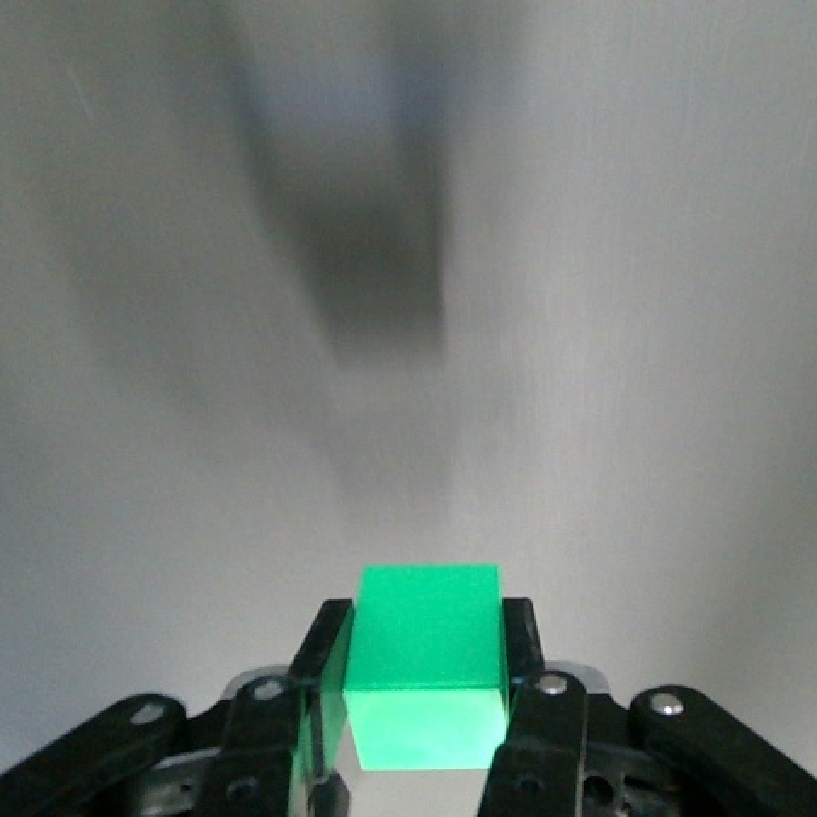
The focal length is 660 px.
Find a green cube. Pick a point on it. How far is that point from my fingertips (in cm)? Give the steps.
Where the fingertips would meet: pixel (428, 665), depth ≈ 16.4 cm
Green cube: pixel (424, 685), depth ≈ 13.1 cm
Forward = object depth - fingertip depth = 13.1 - 16.4 = -3.3 cm
Right of the fingertips ≈ 0.1 cm
Down from the fingertips ≈ -0.9 cm
Distance = √(forward² + right² + down²) = √((-3.3)² + 0.1² + (-0.9)²) = 3.4 cm
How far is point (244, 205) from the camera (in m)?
0.186
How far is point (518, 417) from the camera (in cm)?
23.4
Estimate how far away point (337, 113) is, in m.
0.171
